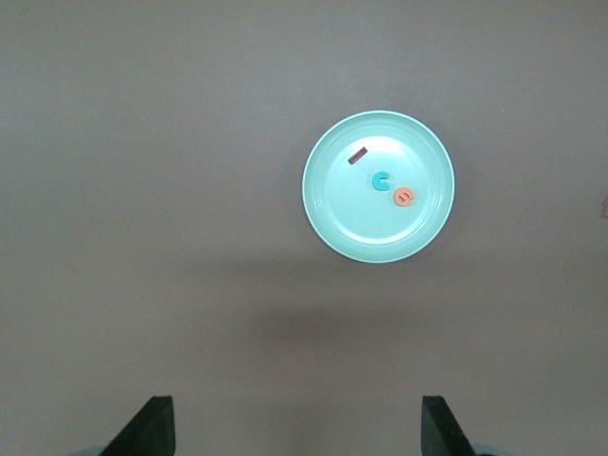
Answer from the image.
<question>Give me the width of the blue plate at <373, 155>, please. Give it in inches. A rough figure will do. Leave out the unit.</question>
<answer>8</answer>
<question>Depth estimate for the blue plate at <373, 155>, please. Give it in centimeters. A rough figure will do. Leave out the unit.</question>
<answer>55</answer>
